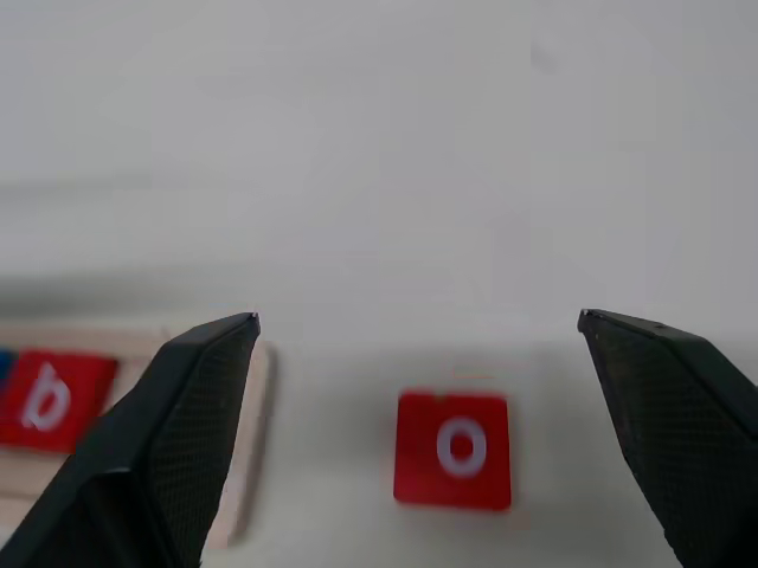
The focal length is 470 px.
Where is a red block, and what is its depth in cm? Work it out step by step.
Position in the image: (451, 452)
Edges: (396, 447), (508, 453)
Size in pixels = √((508 - 396)² + (453 - 447)²) = 112 px
Actual size ≈ 3.3 cm
Distance from the camera = focal length × actual size / size in pixels = 470 × 3.3 / 112 = 13.8 cm
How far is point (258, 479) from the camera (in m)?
0.151
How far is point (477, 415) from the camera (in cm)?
13.9
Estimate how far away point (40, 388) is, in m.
0.152
